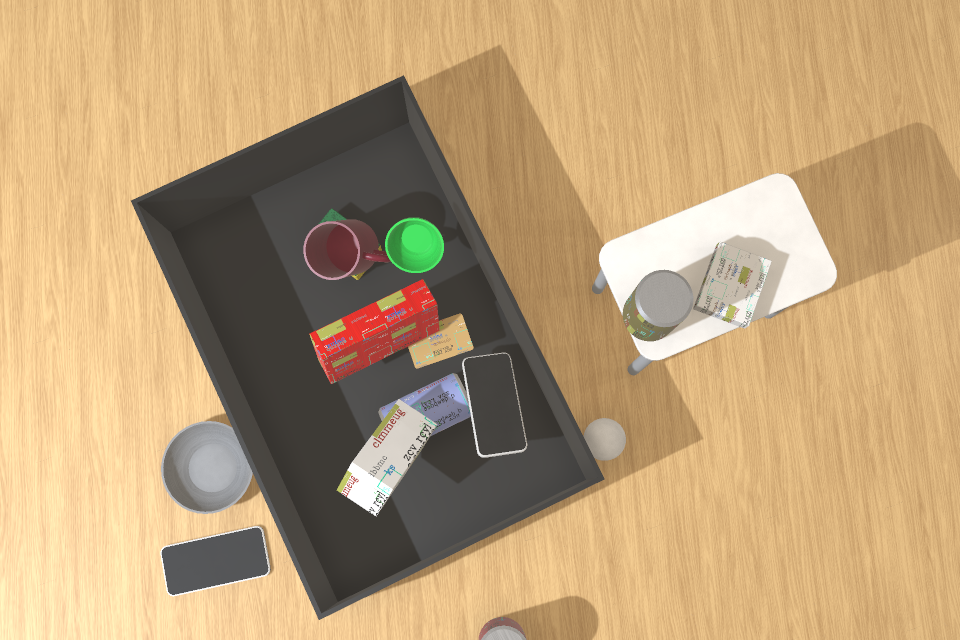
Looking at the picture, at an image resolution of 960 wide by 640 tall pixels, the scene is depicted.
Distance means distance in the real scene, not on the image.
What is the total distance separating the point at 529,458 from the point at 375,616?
30.8cm

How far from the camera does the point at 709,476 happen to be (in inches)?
63.48

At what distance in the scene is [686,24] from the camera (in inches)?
67.76

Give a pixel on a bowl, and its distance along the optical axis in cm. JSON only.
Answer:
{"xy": [205, 468], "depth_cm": 161.0}

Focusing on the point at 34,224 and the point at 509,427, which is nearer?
the point at 509,427

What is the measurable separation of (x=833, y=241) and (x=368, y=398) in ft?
2.356

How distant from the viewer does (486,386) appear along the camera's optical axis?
156.6 centimetres

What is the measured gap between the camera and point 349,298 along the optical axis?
1.651m

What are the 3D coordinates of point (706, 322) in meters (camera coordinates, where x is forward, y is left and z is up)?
(1.396, -0.279, -0.003)

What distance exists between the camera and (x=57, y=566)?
159.2 cm

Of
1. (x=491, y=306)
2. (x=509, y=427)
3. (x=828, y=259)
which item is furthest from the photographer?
(x=491, y=306)

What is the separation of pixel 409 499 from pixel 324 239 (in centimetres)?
38.7

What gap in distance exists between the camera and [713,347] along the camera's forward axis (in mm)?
1642

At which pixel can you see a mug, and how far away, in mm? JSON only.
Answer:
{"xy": [341, 249], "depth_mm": 1615}

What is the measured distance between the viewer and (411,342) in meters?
1.555

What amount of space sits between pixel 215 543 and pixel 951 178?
1.195 metres

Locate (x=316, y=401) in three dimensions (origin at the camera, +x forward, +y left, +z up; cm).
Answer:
(162.7, 23.5, -11.7)

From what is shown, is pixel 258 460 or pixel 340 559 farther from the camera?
pixel 340 559

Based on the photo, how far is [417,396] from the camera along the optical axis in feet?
5.152
